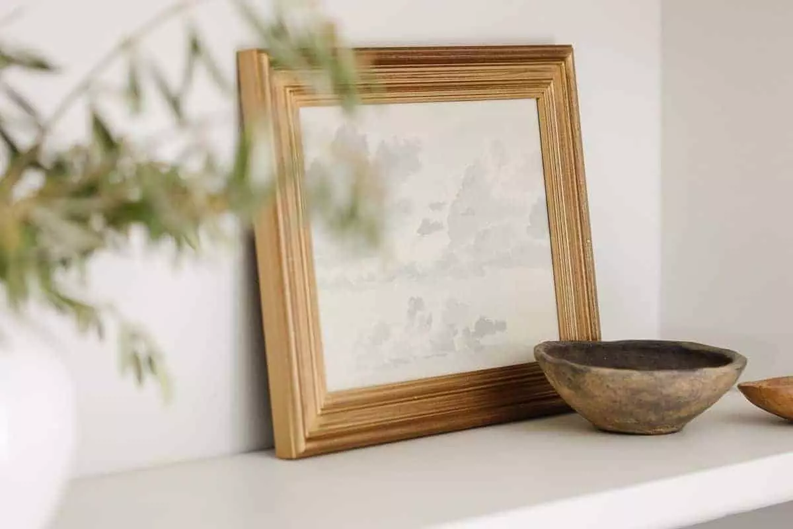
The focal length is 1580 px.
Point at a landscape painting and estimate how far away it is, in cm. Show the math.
Location: (437, 243)
Endpoints: (414, 379), (464, 100)
Span in pixels = √((464 − 414)² + (379 − 100)²) = 283 px
Physical span ≈ 24.1 cm
Distance = focal length × physical span ÷ span in pixels = 1580 × 24.1 ÷ 283 = 134.6 cm
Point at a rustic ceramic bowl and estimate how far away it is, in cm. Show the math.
Location: (639, 381)
Endpoints: (546, 375), (733, 383)
Span in pixels = √((733 − 546)² + (383 − 375)²) = 187 px
Physical span ≈ 15.0 cm
Distance = focal length × physical span ÷ span in pixels = 1580 × 15.0 ÷ 187 = 126.7 cm
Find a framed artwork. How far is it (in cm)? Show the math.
Location: (437, 246)
Endpoints: (358, 446), (495, 46)
Span in pixels = √((495 − 358)² + (446 − 46)²) = 423 px
Physical span ≈ 35.8 cm
Distance = focal length × physical span ÷ span in pixels = 1580 × 35.8 ÷ 423 = 133.7 cm
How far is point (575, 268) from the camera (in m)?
1.417
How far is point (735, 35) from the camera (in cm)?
145.1
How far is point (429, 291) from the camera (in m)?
1.336
